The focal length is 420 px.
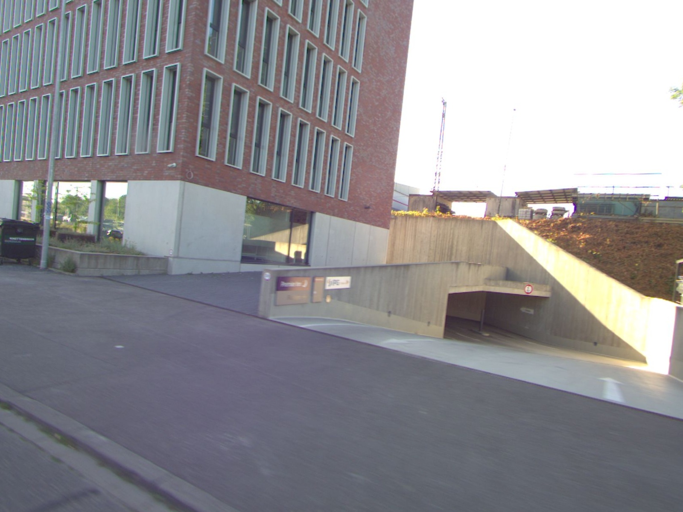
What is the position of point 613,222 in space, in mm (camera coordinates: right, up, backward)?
(20165, 2395, -32296)

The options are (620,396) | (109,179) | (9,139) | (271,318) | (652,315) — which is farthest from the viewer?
(9,139)

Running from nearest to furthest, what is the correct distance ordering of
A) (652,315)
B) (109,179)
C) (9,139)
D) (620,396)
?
(620,396), (109,179), (652,315), (9,139)

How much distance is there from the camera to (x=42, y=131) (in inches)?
779

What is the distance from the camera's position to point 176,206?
1428cm

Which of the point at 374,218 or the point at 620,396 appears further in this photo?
the point at 374,218

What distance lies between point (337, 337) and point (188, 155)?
9.69m

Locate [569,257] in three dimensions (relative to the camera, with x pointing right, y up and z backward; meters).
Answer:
(13.10, -0.10, -24.87)

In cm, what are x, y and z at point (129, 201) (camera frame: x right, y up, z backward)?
(-803, 199, -1571)

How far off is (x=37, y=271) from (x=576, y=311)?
25071 millimetres

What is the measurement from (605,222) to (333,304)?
97.1 feet

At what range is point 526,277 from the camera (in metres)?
28.2

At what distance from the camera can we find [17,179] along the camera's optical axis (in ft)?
69.1

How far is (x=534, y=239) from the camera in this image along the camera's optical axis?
91.5 feet

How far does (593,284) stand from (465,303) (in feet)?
36.7

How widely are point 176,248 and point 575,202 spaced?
127 feet

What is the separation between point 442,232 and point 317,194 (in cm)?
1639

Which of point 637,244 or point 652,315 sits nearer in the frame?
point 652,315

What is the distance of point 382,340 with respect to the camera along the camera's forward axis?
801 cm

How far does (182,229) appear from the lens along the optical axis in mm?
14413

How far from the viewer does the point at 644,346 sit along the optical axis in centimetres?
1986

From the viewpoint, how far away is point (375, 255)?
2706 centimetres

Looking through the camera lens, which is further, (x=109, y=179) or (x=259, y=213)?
(x=259, y=213)
